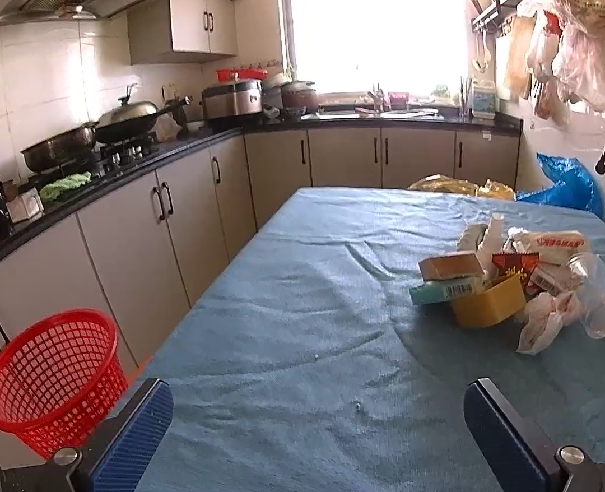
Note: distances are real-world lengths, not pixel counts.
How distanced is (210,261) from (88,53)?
1238 millimetres

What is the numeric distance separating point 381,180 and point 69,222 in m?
1.402

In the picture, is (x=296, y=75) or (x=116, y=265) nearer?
(x=116, y=265)

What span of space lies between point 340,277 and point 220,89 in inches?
63.97

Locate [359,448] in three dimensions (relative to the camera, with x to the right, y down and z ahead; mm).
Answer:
(39, 141, 209)

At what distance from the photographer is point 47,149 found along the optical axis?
87.4 cm

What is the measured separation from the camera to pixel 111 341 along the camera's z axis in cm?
33.6

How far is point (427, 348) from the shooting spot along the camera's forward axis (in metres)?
0.296

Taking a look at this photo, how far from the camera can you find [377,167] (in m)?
1.679

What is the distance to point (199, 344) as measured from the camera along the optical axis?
323 mm

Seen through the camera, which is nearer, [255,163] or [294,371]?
[294,371]

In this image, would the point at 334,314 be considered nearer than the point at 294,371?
No

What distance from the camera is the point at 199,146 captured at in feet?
4.597

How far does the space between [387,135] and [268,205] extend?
0.763 meters

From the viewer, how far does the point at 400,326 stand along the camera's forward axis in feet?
1.077

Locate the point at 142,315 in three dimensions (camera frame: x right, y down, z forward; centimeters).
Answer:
(-56.7, 23.3, 110.2)

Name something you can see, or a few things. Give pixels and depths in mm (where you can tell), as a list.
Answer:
- brown cardboard box (450,264): 304 mm
- clear plastic cup (593,295)
- red mesh basket (55,374)
- yellow box (487,306): 271 mm
- table (299,312): 362 mm

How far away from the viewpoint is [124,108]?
1.261 meters
